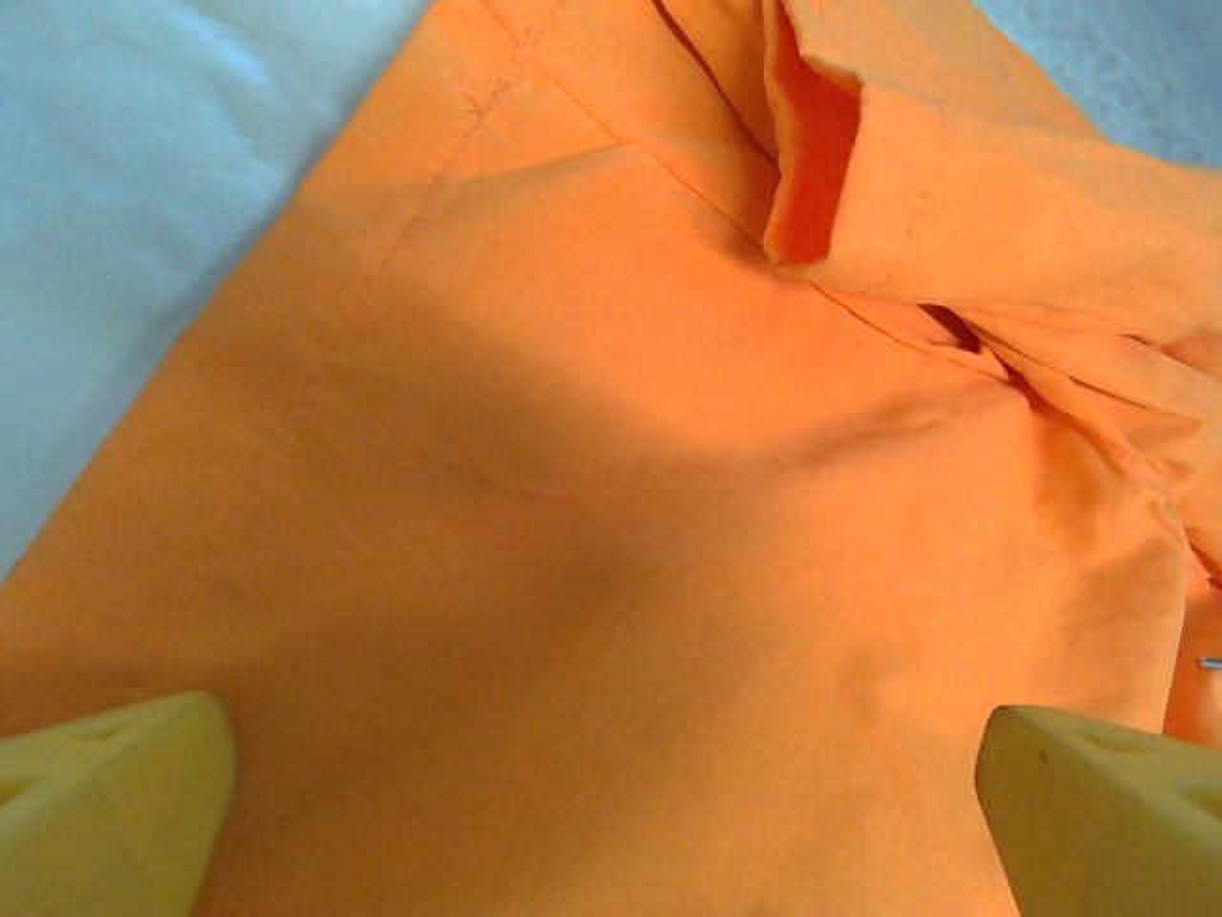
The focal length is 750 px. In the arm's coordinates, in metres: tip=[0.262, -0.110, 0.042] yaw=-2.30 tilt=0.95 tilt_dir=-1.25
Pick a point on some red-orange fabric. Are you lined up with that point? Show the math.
Red-orange fabric: at (701, 409)
Going straight down, the gripper lands at: (497, 733)
Offset right in the picture ≈ 0.042 m
Offset up in the picture ≈ 0.063 m
Picture right, in the arm's axes = (cos(yaw), sin(yaw)) = (cos(-2.30), sin(-2.30)) = (-0.666, -0.746)
Picture up, in the arm's axes = (-sin(yaw), cos(yaw)) = (0.746, -0.666)
Move = offset right × picture right + offset up × picture up = 0.042 × (-0.666, -0.746) + 0.063 × (0.746, -0.666) = (0.019, -0.073) m
Target = tip + move = (0.262, -0.110) + (0.019, -0.073) = (0.281, -0.183) m
Length of the move = √(0.019² + (-0.073)²) = 0.075 m
Lined up (within 0.02 m)? 0.075 ≥ 0.02, so no
